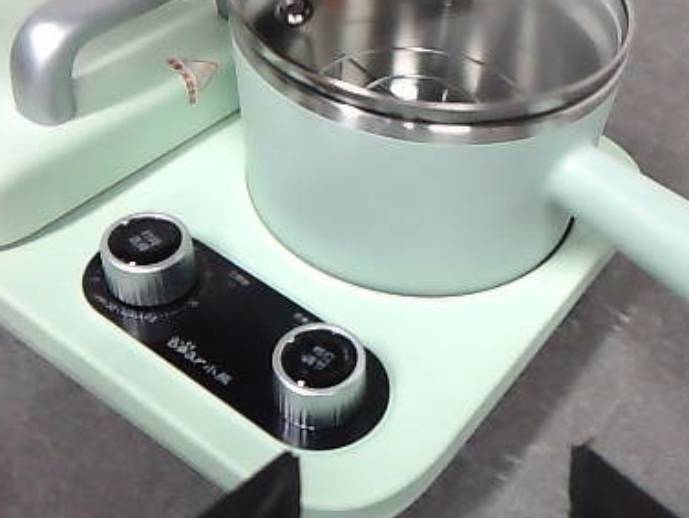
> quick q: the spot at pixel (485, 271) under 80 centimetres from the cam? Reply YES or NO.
YES
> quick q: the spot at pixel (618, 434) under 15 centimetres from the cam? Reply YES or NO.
NO
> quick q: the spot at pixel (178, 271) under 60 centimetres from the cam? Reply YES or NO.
YES
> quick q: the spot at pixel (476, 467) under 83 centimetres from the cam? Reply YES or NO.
YES
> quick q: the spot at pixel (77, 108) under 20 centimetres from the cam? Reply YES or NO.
NO
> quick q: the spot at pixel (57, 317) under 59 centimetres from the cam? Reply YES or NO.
YES
